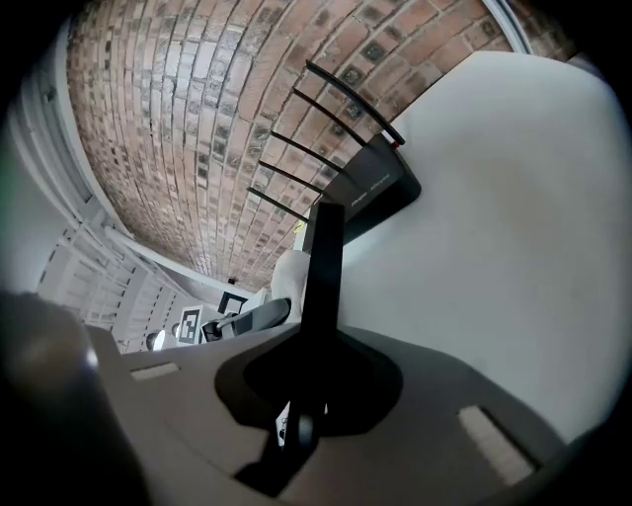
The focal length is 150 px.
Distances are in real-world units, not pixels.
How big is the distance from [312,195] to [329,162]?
8.45 inches

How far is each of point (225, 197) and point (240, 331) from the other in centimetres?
61.5

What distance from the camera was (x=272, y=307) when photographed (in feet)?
0.590

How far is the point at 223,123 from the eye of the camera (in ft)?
1.073

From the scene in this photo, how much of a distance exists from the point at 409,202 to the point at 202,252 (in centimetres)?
147.2

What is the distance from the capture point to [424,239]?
146 millimetres

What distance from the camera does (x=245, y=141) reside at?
15.02 inches

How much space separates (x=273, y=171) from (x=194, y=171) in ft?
1.171

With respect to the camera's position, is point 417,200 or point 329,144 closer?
point 417,200

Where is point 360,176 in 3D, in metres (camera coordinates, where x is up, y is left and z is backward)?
(0.124, -0.076, -0.231)

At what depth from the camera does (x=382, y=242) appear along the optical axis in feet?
0.658

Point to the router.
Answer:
[370,188]

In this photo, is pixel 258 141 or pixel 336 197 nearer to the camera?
pixel 336 197

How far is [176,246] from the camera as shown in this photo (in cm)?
113.0

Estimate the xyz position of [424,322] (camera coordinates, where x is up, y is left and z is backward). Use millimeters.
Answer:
(-67, -100, -113)

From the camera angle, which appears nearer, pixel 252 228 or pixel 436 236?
pixel 436 236

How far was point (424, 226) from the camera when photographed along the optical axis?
0.495 ft

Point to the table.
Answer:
(495, 248)

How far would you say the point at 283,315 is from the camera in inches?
7.08
